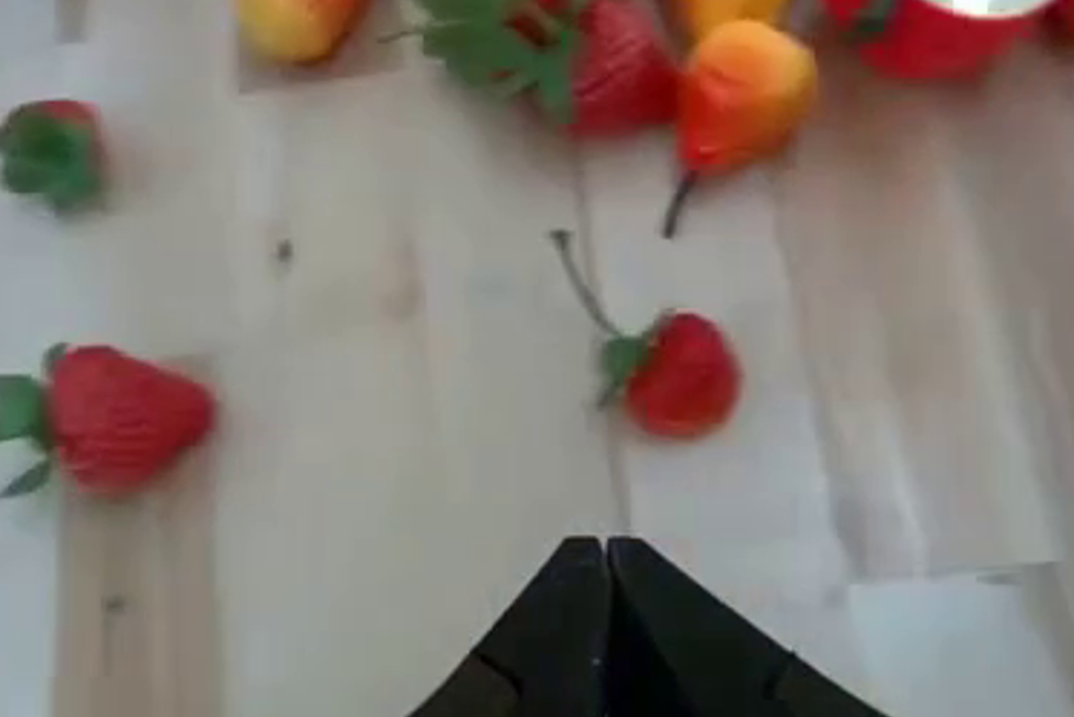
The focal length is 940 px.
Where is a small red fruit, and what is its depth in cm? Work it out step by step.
Location: (116, 416)
Edges: (77, 349), (80, 487)
Size in the image = √((80 − 77)² + (487 − 349)²) = 138 px
Physical size ≈ 3.0 cm
Depth = focal length × physical size / size in the image = 940 × 3.0 / 138 = 20.4 cm
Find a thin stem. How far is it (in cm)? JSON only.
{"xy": [562, 237], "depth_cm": 22.8}
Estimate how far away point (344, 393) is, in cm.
22.2
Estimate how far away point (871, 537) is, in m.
0.200
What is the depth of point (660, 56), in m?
0.217
